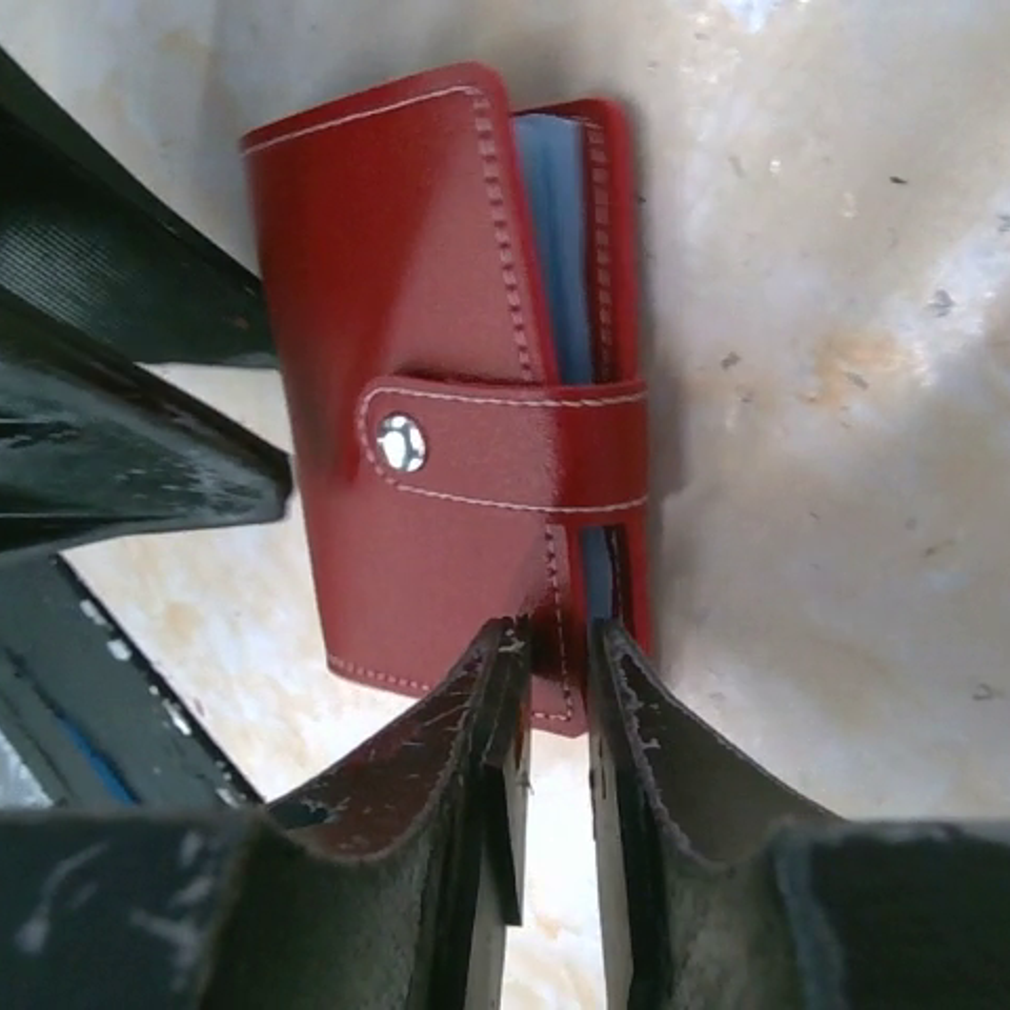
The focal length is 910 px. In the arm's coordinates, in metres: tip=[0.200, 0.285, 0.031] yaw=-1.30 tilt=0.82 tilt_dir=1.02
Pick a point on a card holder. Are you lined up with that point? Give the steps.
Card holder: at (463, 377)
Going straight down, the gripper lands at: (554, 636)
Gap right in the picture ≈ -0.014 m
Gap up in the picture ≈ 0.041 m
Picture right, in the arm's axes = (cos(yaw), sin(yaw)) = (cos(-1.30), sin(-1.30)) = (0.267, -0.964)
Picture up, in the arm's axes = (-sin(yaw), cos(yaw)) = (0.964, 0.267)
Move = gap right * picture right + gap up * picture up = -0.014 * (0.267, -0.964) + 0.041 * (0.964, 0.267) = (0.036, 0.024) m
New position = tip + move = (0.200, 0.285) + (0.036, 0.024) = (0.236, 0.309) m
Length of the move = sqrt(0.036^2 + 0.024^2) = 0.043 m
Lined up (within 0.02 m)? 0.043 >= 0.02, so no
